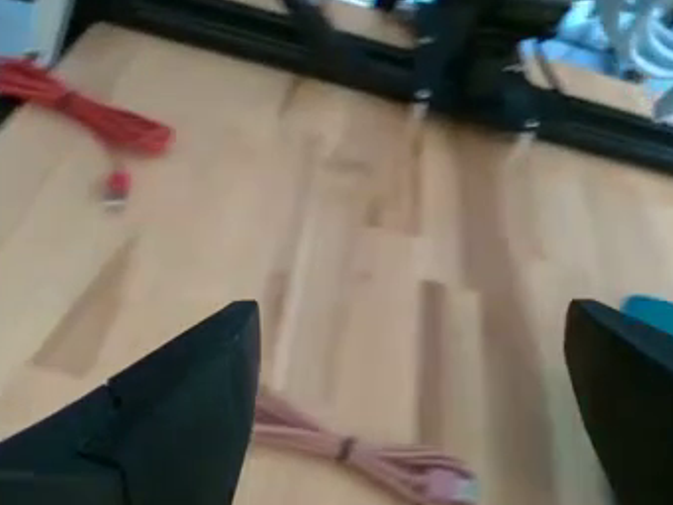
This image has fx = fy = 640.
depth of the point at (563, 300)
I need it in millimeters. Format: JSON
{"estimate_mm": 473}
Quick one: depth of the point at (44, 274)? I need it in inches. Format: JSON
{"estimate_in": 15.2}
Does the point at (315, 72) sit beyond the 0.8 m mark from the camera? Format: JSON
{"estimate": false}
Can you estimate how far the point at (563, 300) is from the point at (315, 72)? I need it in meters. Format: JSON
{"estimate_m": 0.304}
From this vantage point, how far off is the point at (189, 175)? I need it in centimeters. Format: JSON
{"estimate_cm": 47.2}
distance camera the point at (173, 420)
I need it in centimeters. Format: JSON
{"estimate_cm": 7.0}
